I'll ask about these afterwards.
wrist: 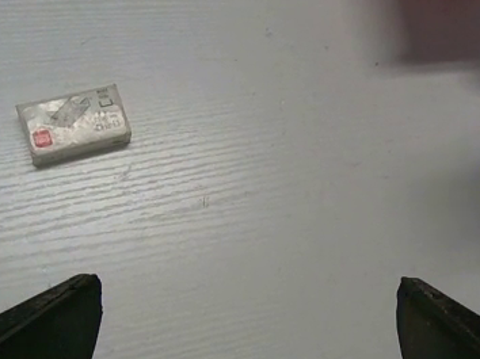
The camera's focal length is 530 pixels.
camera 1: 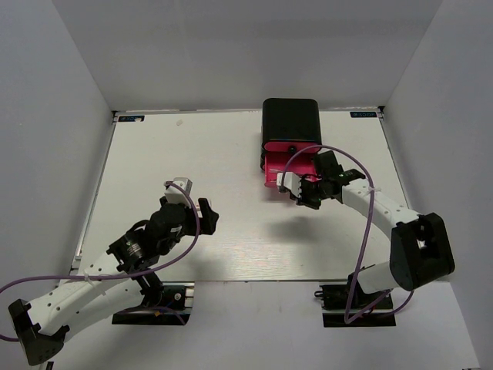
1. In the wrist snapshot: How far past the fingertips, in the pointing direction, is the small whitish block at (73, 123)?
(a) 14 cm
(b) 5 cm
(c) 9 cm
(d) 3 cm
a
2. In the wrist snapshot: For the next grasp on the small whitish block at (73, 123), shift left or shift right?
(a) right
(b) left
b
